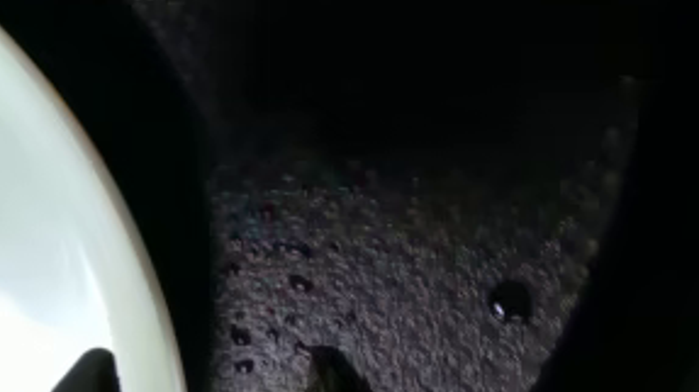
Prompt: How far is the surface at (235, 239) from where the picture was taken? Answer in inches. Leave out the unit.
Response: 5.2

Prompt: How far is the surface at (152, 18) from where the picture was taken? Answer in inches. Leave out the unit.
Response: 4.8

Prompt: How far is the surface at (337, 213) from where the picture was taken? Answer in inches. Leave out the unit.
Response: 5.2

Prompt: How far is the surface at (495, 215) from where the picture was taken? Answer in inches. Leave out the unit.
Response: 5.3

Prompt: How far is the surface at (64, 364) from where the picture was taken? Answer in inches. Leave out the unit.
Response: 5.1

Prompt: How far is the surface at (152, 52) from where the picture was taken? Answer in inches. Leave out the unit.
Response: 4.9

